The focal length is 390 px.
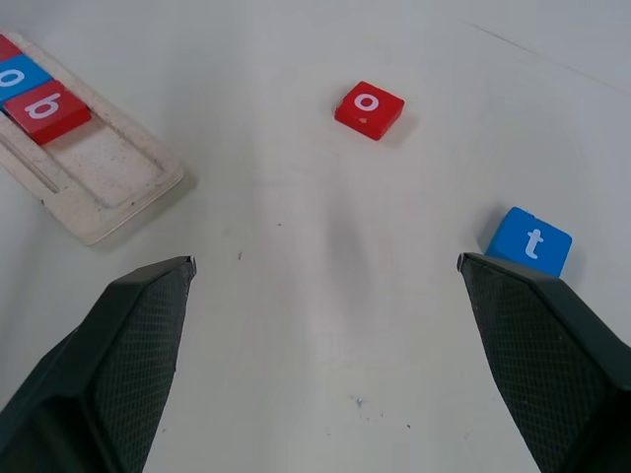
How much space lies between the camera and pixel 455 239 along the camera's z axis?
192mm

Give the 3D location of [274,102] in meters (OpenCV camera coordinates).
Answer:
(-0.021, -0.079, 0.230)

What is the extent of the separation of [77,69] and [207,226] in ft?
0.470

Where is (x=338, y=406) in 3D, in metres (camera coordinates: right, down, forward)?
(0.011, 0.066, 0.151)

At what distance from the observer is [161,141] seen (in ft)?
0.696

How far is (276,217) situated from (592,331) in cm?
14.6

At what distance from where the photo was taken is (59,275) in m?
0.169

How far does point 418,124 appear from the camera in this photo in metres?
0.231

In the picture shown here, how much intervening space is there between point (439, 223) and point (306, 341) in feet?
0.297

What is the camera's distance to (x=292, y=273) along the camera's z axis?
0.179 metres

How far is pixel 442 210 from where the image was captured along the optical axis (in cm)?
20.1

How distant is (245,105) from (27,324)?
154mm

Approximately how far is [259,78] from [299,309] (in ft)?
0.487

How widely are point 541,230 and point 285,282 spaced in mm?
126

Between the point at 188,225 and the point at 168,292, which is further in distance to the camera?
the point at 188,225

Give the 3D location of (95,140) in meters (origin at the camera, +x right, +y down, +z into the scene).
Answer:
(-0.114, -0.051, 0.207)

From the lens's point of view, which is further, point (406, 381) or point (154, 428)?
point (406, 381)

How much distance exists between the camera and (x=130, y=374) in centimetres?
6.6

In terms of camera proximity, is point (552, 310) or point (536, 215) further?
point (536, 215)

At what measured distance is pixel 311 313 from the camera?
0.170 m

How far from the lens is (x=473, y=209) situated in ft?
0.662

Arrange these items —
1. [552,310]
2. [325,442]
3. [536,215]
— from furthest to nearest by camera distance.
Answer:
[536,215]
[325,442]
[552,310]

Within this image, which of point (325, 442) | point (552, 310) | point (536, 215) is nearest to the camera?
point (552, 310)
